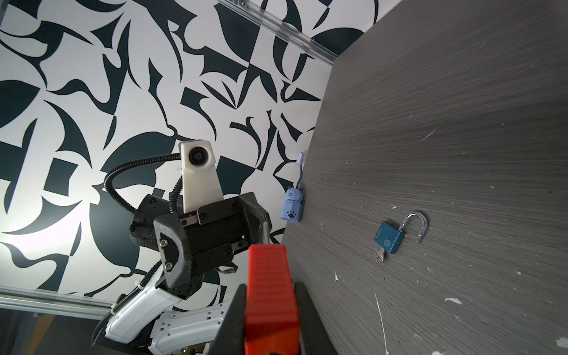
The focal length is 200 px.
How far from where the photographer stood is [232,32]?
2.291 feet

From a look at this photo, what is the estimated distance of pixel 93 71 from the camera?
595mm

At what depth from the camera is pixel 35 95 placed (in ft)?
1.845

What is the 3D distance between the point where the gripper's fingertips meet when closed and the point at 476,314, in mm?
254

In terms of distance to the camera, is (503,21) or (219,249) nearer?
(219,249)

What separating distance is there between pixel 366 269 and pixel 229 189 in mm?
511

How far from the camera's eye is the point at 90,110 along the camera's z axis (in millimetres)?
598

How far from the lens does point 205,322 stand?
0.421 metres

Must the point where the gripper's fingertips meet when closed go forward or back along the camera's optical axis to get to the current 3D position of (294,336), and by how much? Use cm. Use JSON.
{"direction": "back", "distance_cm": 2.5}

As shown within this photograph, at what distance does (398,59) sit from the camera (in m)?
0.421

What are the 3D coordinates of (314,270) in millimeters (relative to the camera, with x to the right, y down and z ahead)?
(105, 206, 481)

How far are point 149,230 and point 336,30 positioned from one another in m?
0.766

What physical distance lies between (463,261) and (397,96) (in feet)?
0.967

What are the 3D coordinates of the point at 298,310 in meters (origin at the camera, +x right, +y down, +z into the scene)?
(0.010, 0.046, 0.074)

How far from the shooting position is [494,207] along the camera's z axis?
21.6 centimetres

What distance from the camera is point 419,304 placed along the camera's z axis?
0.256 meters

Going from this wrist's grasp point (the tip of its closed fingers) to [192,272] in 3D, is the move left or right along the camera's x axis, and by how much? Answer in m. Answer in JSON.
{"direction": "left", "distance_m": 0.082}

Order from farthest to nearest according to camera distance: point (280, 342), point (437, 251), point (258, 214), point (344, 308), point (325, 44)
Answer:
point (325, 44) > point (344, 308) > point (437, 251) > point (258, 214) > point (280, 342)

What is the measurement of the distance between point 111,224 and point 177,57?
54.8 cm

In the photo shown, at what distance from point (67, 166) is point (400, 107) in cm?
88.5

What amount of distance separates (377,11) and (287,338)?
756mm

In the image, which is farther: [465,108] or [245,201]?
[465,108]

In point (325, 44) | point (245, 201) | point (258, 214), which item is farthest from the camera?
point (325, 44)

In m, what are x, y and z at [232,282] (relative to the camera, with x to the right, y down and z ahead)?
(-0.147, 0.369, 0.763)

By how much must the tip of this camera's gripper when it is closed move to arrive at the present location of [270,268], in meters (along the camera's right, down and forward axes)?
(0.001, -0.013, -0.003)

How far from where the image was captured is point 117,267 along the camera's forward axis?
2.117 ft

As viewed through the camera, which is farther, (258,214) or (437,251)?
(437,251)
